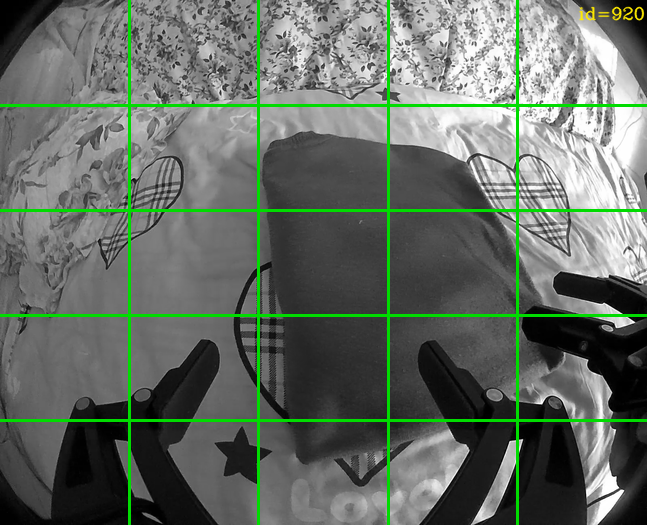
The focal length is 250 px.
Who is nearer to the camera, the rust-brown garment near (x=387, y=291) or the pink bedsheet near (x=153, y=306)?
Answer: rust-brown garment
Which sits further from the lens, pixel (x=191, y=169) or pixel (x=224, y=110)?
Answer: pixel (x=224, y=110)
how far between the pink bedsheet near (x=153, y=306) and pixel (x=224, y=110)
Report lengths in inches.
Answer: 14.6
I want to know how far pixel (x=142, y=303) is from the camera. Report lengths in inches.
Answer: 9.1
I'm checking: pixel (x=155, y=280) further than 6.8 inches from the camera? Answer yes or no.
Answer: Yes
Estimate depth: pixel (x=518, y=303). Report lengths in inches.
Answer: 6.8
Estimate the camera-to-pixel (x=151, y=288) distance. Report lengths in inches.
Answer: 9.4
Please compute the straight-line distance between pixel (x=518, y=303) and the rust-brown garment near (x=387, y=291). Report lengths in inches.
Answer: 5.1
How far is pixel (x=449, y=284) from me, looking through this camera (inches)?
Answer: 7.4
